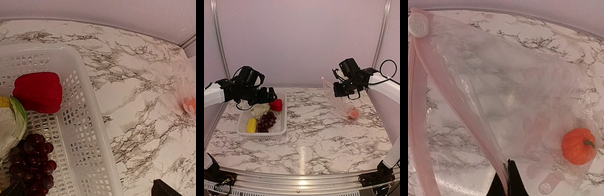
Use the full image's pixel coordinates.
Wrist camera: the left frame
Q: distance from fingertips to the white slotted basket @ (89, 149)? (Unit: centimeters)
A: 15.3
